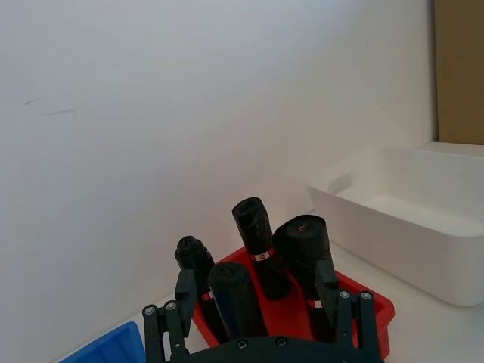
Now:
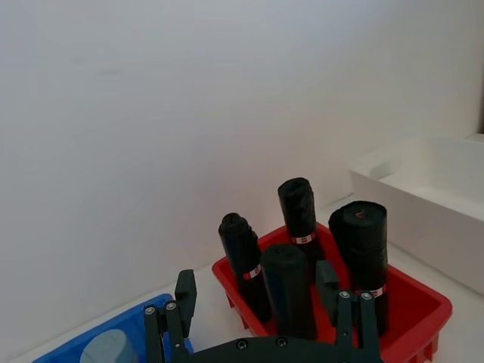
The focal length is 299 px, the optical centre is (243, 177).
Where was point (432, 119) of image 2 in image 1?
[387, 132]
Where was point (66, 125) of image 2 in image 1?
[24, 163]
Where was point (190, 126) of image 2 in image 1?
[149, 156]
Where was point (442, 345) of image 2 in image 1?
[393, 347]
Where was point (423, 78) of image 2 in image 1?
[372, 95]
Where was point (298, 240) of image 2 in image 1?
[256, 257]
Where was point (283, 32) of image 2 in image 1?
[233, 62]
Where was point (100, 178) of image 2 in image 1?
[60, 212]
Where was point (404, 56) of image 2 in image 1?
[352, 76]
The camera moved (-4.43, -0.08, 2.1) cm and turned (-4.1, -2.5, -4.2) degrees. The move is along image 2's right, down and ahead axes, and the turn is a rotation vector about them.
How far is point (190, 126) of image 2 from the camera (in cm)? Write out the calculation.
In image 1: (149, 156)
Lens distortion: small
Without the rotation = (149, 156) rotated by (4.1, 2.5, 4.2) degrees = (165, 128)
Disparity in x = 165 - 190 = -25 px
Pixels from centre = 165 - 243 = -78 px
Depth = (focal length * move right - pixels from centre * move ahead) / disparity = (299 * (-4.43) - (-78) * 2.1) / (-25) = (-1324.57 - (-163.8)) / (-25) = -1160.77 / (-25) = 46.4 cm
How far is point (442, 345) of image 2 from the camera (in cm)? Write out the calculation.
In image 1: (393, 347)
Lens distortion: small
Without the rotation = (393, 347) rotated by (4.1, 2.5, 4.2) degrees = (391, 334)
Disparity in x = 391 - 442 = -51 px
Pixels from centre = 391 - 243 = 148 px
Depth = (focal length * move right - pixels from centre * move ahead) / disparity = (299 * (-4.43) - 148 * 2.1) / (-51) = (-1324.57 - 310.8) / (-51) = -1635.37 / (-51) = 32.1 cm
